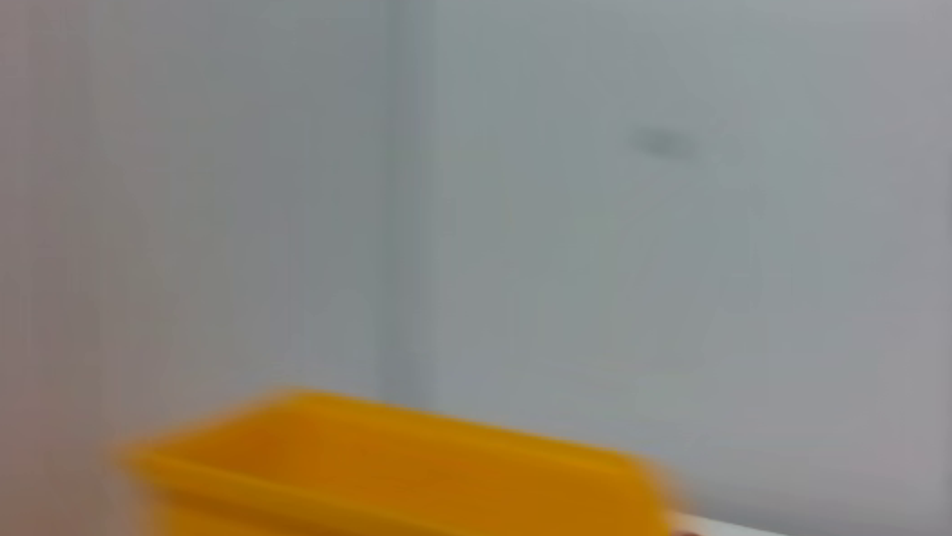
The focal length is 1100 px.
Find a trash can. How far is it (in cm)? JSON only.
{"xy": [404, 495], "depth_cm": 53.3}
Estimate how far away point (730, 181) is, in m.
0.785
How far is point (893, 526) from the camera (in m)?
0.762
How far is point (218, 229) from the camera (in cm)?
61.9
